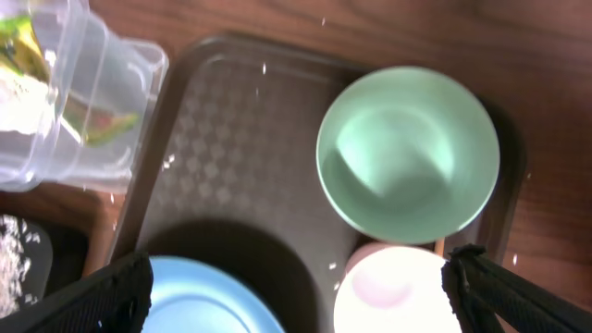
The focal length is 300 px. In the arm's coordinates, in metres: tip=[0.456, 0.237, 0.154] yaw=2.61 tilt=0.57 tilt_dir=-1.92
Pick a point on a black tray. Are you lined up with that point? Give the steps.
Black tray: pixel (228, 208)
Going straight down, the gripper lands at: (316, 232)
Offset right in the picture ≈ -0.077 m
Offset up in the picture ≈ 0.020 m
Picture right, in the arm's axes = (cos(yaw), sin(yaw)) = (cos(2.61), sin(2.61)) = (-0.862, 0.507)
Picture up, in the arm's axes = (-sin(yaw), cos(yaw)) = (-0.507, -0.862)
Move = offset right · picture right + offset up · picture up = -0.077 · (-0.862, 0.507) + 0.020 · (-0.507, -0.862) = (0.056, -0.056) m
Target = tip + move = (0.456, 0.237) + (0.056, -0.056) = (0.512, 0.181) m
Distance to move = √(0.056² + (-0.056)²) = 0.079 m
Lined up (within 0.02 m)? 0.079 ≥ 0.02, so no
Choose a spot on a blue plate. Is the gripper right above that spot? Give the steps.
Blue plate: pixel (204, 303)
Going straight down, the gripper lands at: (316, 232)
Offset right in the picture ≈ -0.096 m
Offset up in the picture ≈ -0.061 m
Picture right, in the arm's axes = (cos(yaw), sin(yaw)) = (cos(2.61), sin(2.61)) = (-0.862, 0.507)
Picture up, in the arm's axes = (-sin(yaw), cos(yaw)) = (-0.507, -0.862)
Move = offset right · picture right + offset up · picture up = -0.096 · (-0.862, 0.507) + (-0.061) · (-0.507, -0.862) = (0.114, 0.004) m
Target = tip + move = (0.456, 0.237) + (0.114, 0.004) = (0.570, 0.241) m
Distance to move = √(0.114² + 0.004²) = 0.114 m
Lined up (within 0.02 m)? 0.114 ≥ 0.02, so no
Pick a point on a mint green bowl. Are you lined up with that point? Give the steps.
Mint green bowl: pixel (408, 148)
Going straight down, the gripper lands at: (316, 232)
Offset right in the picture ≈ 0.077 m
Offset up in the picture ≈ 0.071 m
Picture right, in the arm's axes = (cos(yaw), sin(yaw)) = (cos(2.61), sin(2.61)) = (-0.862, 0.507)
Picture up, in the arm's axes = (-sin(yaw), cos(yaw)) = (-0.507, -0.862)
Move = offset right · picture right + offset up · picture up = 0.077 · (-0.862, 0.507) + 0.071 · (-0.507, -0.862) = (-0.102, -0.022) m
Target = tip + move = (0.456, 0.237) + (-0.102, -0.022) = (0.354, 0.215) m
Distance to move = √((-0.102)² + (-0.022)²) = 0.104 m
Lined up (within 0.02 m)? 0.104 ≥ 0.02, so no
